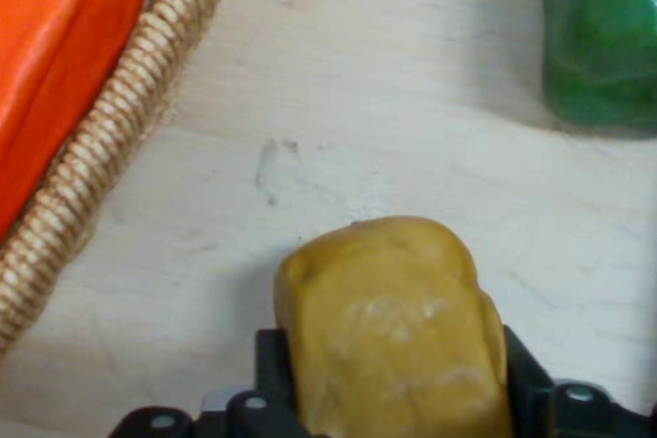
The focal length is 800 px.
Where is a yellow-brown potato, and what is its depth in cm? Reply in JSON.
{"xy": [401, 352], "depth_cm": 16.8}
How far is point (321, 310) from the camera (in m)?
0.173
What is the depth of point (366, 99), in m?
0.241
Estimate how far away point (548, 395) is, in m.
0.151
